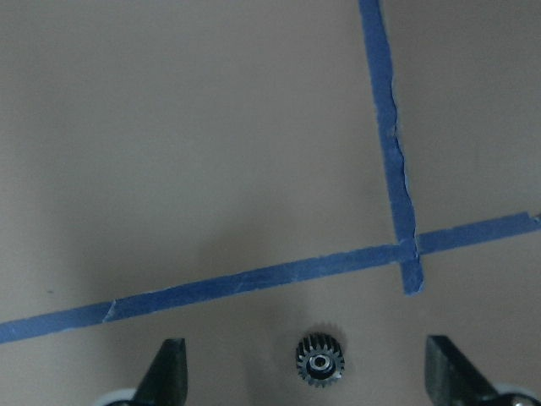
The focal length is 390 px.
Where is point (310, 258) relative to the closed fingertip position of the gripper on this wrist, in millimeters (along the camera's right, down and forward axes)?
(5, -33, 19)

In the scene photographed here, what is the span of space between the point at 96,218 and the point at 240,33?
0.102 metres

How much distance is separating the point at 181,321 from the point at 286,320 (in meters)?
0.049

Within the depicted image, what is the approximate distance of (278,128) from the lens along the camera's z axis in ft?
0.555

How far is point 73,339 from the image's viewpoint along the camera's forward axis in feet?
0.613

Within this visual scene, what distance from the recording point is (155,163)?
6.77 inches

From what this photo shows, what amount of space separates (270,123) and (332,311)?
0.091 m

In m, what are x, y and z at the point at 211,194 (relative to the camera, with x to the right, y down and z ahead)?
(-0.027, -0.004, 0.174)

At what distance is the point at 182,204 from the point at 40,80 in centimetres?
7.9

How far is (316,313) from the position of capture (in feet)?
0.603

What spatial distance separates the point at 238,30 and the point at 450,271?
141mm

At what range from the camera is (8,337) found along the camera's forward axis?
0.187 meters

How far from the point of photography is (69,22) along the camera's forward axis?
6.39 inches

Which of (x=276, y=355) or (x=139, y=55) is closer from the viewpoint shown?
(x=139, y=55)

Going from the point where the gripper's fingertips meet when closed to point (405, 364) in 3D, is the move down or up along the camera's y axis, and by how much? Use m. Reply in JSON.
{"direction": "down", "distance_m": 0.020}

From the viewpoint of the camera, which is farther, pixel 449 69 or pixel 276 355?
pixel 276 355

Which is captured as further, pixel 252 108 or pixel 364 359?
pixel 364 359

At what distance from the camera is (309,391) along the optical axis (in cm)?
19.1

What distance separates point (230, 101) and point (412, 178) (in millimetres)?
86

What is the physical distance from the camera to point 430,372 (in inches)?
5.52

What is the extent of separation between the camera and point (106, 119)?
16.9 centimetres

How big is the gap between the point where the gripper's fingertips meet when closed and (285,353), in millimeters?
31

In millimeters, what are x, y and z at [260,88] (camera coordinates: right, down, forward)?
(-5, -49, 166)

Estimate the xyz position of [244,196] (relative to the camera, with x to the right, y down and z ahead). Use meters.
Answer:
(-0.012, -0.004, 0.174)

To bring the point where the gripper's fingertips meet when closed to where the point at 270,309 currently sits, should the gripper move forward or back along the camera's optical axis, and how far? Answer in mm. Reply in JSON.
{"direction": "forward", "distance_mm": 23}
